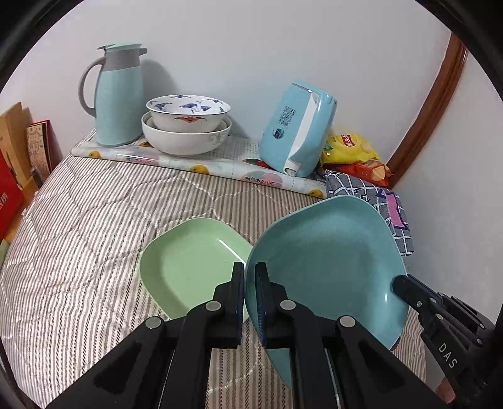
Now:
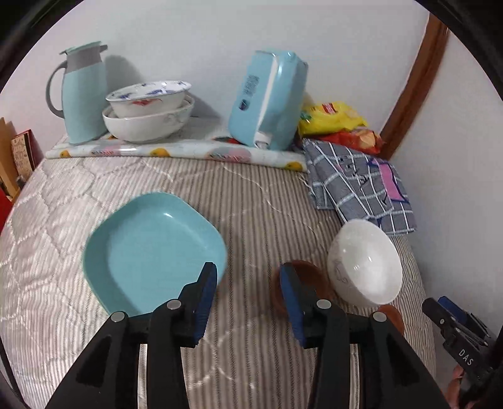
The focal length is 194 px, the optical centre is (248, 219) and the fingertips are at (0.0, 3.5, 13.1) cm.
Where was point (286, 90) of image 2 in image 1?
[322, 128]
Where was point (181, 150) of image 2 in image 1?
[220, 170]
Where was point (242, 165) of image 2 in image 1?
[273, 189]
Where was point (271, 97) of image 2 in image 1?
[308, 132]
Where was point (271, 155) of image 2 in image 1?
[298, 182]
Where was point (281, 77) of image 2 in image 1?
[319, 115]
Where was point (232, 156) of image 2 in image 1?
[266, 180]
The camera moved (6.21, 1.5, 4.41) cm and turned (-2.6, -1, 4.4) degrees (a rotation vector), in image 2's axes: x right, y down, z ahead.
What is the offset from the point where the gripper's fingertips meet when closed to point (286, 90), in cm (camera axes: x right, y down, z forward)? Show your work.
In image 1: (322, 128)
Lens distortion: too large to triangulate
Estimated depth ≈ 23.4 cm
Right of the camera ≈ 5.5 cm
Down from the camera ≈ -18.9 cm
Offset = (right, down, depth) − fingertips = (5.5, -18.9, 23.4) − (0.0, 3.5, 13.1) = (5.5, -22.4, 10.3) cm
Is that point where the fingertips would close? no
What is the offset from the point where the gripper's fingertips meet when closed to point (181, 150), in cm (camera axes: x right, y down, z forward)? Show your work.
In image 1: (220, 170)
Lens distortion: too large to triangulate
Estimated depth ≈ 30.9 cm
Right of the camera ≈ -11.8 cm
Down from the camera ≈ -11.9 cm
Offset = (right, down, depth) − fingertips = (-11.8, -11.9, 30.9) − (0.0, 3.5, 13.1) = (-11.8, -15.4, 17.8) cm
Is that point where the fingertips would close? no
